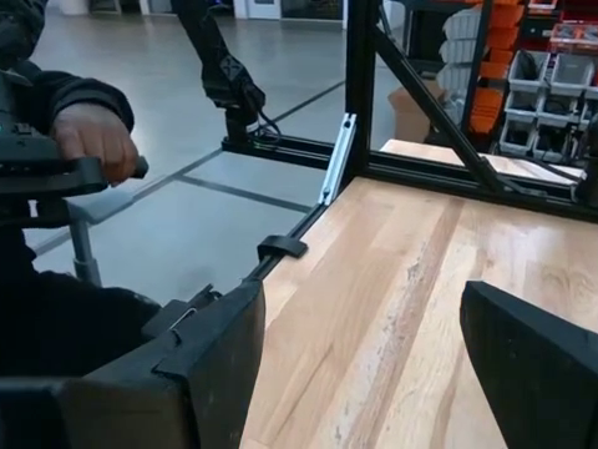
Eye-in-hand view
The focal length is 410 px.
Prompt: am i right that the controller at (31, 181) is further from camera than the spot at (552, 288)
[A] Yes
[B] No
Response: [B]

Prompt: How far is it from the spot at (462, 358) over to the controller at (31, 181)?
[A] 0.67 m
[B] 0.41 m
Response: [B]

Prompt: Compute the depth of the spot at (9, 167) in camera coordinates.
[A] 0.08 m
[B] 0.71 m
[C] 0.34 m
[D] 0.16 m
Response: [C]

